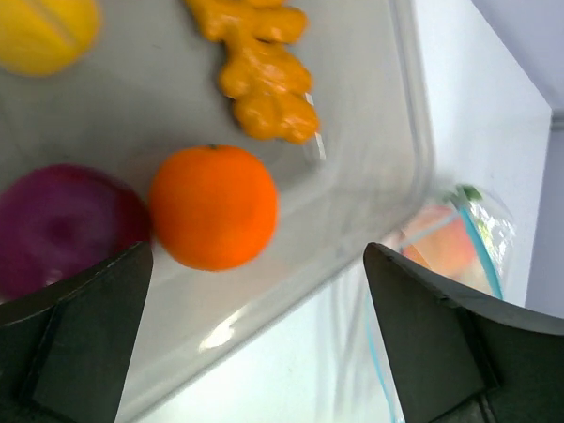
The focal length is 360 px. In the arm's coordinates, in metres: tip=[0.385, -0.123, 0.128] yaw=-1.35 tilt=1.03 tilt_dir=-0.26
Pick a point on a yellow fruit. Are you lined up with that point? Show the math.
Yellow fruit: at (24, 22)
Going straight down, the gripper lands at: (203, 239)
Error right in the picture ≈ -0.076 m
Error up in the picture ≈ 0.093 m
Picture right, in the arm's axes = (cos(yaw), sin(yaw)) = (cos(-1.35), sin(-1.35)) = (0.219, -0.976)
Picture up, in the arm's axes = (-sin(yaw), cos(yaw)) = (0.976, 0.219)
Move = error right × picture right + error up × picture up = -0.076 × (0.219, -0.976) + 0.093 × (0.976, 0.219) = (0.074, 0.095) m
Target = tip + move = (0.385, -0.123) + (0.074, 0.095) = (0.459, -0.028) m
Length of the move = √(0.074² + 0.095²) = 0.120 m
Lined up (within 0.02 m)? 0.120 ≥ 0.02, so no
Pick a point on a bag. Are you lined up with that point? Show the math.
Bag: at (451, 241)
Going straight down, the gripper lands at: (203, 239)
Error right in the picture ≈ 0.288 m
Error up in the picture ≈ -0.018 m
Picture right, in the arm's axes = (cos(yaw), sin(yaw)) = (cos(-1.35), sin(-1.35)) = (0.219, -0.976)
Picture up, in the arm's axes = (-sin(yaw), cos(yaw)) = (0.976, 0.219)
Move = error right × picture right + error up × picture up = 0.288 × (0.219, -0.976) + (-0.018) × (0.976, 0.219) = (0.046, -0.285) m
Target = tip + move = (0.385, -0.123) + (0.046, -0.285) = (0.431, -0.408) m
Length of the move = √(0.046² + (-0.285)²) = 0.289 m
Lined up (within 0.02 m)? 0.289 ≥ 0.02, so no
